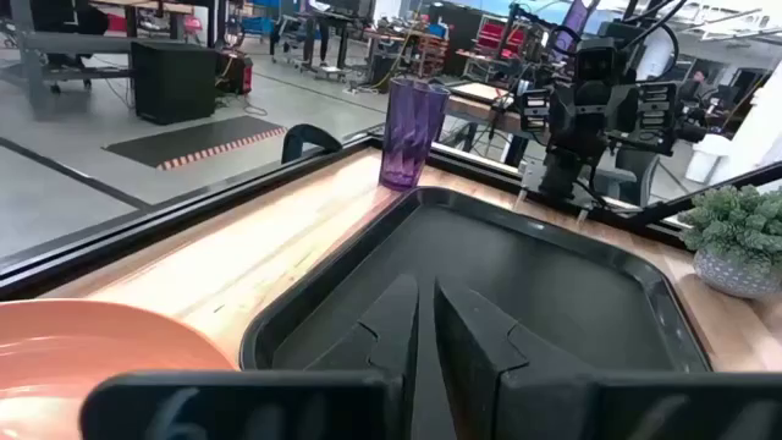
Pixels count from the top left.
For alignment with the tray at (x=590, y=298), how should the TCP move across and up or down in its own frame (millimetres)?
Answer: It's 215 millimetres right and 179 millimetres down in the gripper's frame.
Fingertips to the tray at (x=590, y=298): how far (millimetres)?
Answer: 410 millimetres, roughly.
